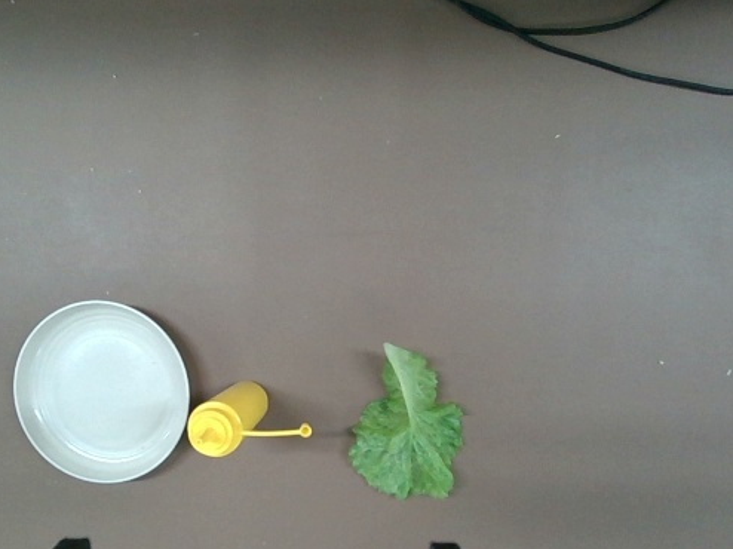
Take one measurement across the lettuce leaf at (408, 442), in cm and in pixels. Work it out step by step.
True span ≈ 13.5 cm
Endpoints: (389, 493), (434, 373)
Apparent span = √((434 − 389)² + (493 − 373)²) = 128 px
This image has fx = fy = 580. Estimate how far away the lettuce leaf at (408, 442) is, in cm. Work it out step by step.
Distance = focal length × true span / apparent span = 580 × 13.5 / 128 = 61.2 cm
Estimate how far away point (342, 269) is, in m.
0.601
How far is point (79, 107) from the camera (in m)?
0.614
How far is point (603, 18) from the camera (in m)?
0.553
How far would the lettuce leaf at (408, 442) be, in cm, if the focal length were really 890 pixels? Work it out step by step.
Distance = focal length × true span / apparent span = 890 × 13.5 / 128 = 93.9 cm
